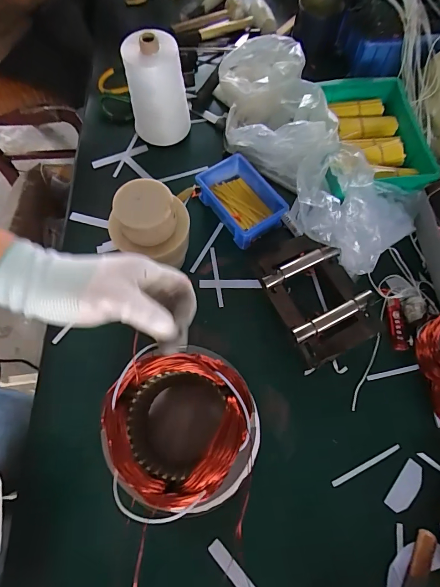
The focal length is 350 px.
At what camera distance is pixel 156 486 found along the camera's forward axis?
1.027 feet

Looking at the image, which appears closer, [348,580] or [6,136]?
[348,580]

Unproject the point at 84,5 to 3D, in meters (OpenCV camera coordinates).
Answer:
(-0.362, -0.766, 0.921)

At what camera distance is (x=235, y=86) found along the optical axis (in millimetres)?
638

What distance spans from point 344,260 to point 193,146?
0.373 meters

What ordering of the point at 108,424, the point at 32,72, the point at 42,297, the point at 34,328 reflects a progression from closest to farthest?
the point at 42,297, the point at 108,424, the point at 32,72, the point at 34,328

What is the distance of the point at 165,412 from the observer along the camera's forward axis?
481 millimetres

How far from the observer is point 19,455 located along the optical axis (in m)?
0.510

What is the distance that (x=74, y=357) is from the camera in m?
0.537

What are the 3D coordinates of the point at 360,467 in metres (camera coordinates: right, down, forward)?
(0.194, 0.239, 0.475)

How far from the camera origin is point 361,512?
1.507 feet

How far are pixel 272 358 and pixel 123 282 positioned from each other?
0.321 metres

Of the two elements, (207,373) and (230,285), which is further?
(230,285)

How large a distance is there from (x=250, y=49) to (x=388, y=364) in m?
0.622

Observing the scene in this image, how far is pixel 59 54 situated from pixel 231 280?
941mm

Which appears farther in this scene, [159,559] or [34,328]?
[34,328]

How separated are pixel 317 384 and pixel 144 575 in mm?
338

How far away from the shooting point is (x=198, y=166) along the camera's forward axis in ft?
2.167

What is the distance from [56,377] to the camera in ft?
1.747

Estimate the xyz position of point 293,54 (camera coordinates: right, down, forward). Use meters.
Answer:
(0.134, -0.438, 0.635)

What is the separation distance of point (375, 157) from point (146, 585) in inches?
28.39

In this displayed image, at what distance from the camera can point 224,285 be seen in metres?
0.575

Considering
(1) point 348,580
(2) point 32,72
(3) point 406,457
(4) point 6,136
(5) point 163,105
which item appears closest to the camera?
(1) point 348,580
